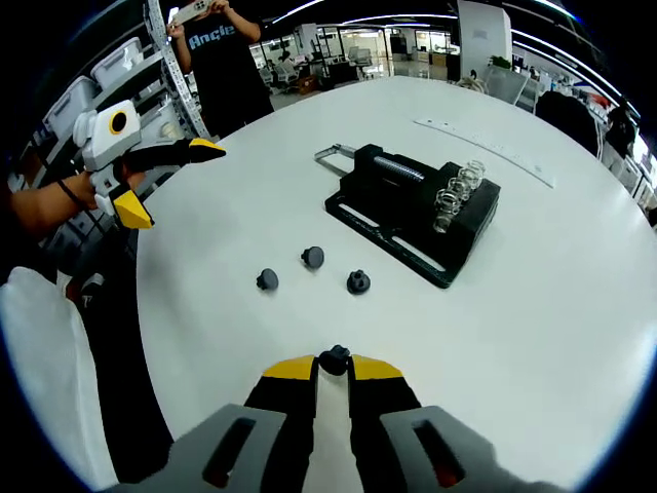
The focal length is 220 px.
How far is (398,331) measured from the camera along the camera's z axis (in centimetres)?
14.6

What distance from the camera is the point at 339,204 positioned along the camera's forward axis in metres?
0.23

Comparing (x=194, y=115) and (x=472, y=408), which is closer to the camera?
(x=472, y=408)

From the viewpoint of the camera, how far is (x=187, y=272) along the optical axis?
0.729 feet

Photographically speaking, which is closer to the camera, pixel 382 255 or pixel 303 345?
pixel 303 345

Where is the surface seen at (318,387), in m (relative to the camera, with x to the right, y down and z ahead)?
(-0.010, 0.095, 0.132)

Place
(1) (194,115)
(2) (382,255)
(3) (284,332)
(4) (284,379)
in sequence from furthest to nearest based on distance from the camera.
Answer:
(1) (194,115)
(2) (382,255)
(3) (284,332)
(4) (284,379)

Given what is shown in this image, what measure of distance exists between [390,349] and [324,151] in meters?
0.25

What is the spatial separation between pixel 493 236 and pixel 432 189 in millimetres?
86

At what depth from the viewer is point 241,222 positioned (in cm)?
25.2

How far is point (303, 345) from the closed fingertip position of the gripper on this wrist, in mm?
38

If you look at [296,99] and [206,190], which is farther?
[296,99]

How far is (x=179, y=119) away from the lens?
75.7cm

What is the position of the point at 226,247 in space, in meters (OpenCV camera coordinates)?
(-0.124, -0.007, 0.233)

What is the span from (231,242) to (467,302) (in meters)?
0.25

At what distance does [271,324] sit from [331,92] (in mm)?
754

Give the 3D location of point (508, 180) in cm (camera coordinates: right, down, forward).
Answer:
(24.8, -10.3, 21.6)

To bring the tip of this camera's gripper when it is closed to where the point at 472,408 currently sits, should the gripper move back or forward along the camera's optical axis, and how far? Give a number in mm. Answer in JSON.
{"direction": "back", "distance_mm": 28}

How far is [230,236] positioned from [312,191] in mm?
115

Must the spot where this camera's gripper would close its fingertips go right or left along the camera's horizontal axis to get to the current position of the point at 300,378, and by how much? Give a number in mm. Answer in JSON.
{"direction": "left", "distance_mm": 17}

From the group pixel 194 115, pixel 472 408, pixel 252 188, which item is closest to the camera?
pixel 472 408

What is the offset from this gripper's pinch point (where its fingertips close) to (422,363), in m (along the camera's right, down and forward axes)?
(0.059, 0.015, 0.003)

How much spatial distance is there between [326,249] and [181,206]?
0.31 metres

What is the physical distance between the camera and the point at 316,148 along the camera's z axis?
331 mm

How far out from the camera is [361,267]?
184mm

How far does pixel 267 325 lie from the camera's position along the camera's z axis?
16.8 cm

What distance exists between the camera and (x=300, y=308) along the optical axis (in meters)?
0.17
